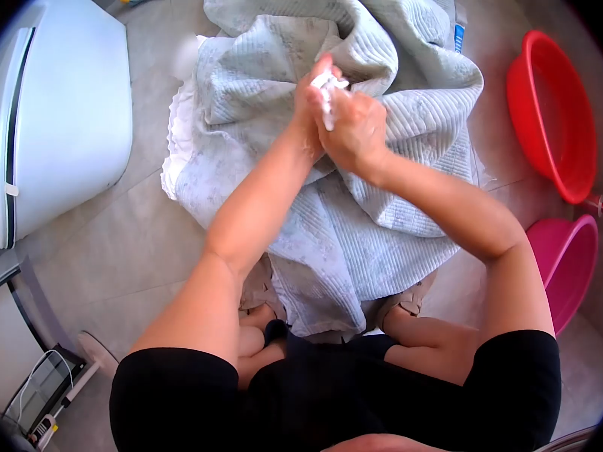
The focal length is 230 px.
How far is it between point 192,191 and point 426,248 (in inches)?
19.66

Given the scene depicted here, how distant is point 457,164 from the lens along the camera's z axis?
15.67 inches

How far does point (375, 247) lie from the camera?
1.660 ft

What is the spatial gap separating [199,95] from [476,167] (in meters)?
0.661

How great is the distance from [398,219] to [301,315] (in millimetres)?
342

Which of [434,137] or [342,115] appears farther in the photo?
[434,137]

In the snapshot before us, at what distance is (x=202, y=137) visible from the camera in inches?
18.02

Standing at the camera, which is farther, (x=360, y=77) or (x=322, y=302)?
(x=322, y=302)

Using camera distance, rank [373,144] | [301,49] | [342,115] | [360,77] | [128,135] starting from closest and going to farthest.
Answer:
[342,115], [373,144], [360,77], [301,49], [128,135]

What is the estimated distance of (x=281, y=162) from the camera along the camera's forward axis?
251 millimetres

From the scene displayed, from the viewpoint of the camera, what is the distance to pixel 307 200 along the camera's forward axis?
457mm

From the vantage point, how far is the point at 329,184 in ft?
1.567

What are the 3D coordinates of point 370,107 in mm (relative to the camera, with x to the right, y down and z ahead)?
(68, -118, 199)

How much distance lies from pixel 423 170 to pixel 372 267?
1.064ft

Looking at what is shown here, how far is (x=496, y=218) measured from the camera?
0.603 feet

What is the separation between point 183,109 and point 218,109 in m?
0.179

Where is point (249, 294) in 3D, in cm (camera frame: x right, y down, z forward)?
(-11.6, 15.3, 49.2)

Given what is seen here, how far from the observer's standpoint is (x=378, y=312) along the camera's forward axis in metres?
0.543

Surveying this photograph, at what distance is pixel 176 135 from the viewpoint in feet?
1.495

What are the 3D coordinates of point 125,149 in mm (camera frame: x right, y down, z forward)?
(-461, -207, 453)

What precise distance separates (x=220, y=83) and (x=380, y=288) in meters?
0.519

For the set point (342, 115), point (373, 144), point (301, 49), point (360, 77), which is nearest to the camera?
point (342, 115)
